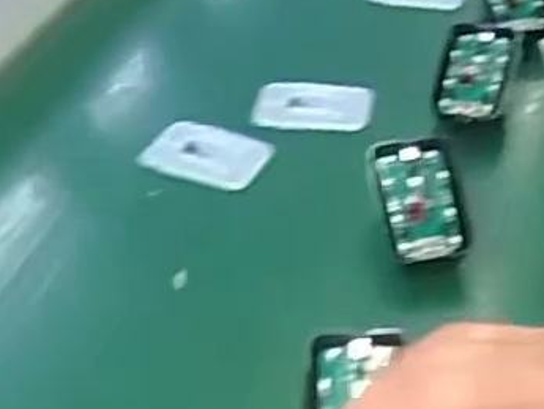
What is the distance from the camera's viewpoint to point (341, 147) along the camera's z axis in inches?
20.68

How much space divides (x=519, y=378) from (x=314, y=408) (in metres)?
0.148

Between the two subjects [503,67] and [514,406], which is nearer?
[514,406]

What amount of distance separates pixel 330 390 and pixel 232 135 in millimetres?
208

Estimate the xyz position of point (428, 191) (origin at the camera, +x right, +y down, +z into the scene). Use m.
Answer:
(0.079, -0.006, 0.445)

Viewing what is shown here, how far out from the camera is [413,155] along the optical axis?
45.6 cm

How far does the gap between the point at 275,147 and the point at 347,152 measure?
0.042 m

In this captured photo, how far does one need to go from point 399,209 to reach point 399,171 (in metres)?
0.023

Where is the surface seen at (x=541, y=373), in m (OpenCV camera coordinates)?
(0.068, 0.043, 0.222)

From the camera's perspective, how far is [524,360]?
229 millimetres

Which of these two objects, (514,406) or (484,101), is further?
(484,101)

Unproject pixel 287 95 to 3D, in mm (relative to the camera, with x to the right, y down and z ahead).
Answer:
(10, -67, 555)

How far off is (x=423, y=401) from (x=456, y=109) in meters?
0.309

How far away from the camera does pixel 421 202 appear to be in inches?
17.35

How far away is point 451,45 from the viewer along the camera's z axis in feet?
1.753

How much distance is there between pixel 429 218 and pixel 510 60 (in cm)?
13.7

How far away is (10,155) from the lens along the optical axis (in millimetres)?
579

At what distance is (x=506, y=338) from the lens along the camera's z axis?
0.804ft

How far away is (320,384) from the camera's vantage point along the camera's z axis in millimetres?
360

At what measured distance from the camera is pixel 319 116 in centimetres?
54.1

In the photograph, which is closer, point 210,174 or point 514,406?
point 514,406
